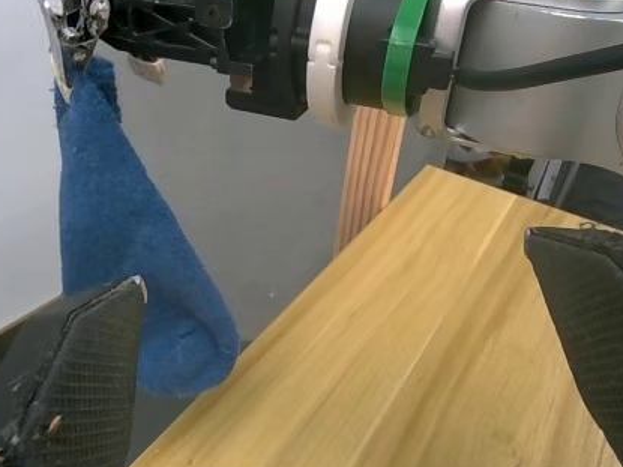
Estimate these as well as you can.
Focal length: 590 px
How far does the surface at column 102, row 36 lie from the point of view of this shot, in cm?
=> approx. 20.9 centimetres
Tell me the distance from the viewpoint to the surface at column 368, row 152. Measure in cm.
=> approx. 52.1 centimetres
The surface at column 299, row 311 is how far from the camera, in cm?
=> approx. 41.1 centimetres
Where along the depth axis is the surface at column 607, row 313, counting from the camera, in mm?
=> approx. 83 millimetres
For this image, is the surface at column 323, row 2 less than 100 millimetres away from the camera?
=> no
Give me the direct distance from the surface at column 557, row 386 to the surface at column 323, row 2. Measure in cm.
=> approx. 29.2 centimetres
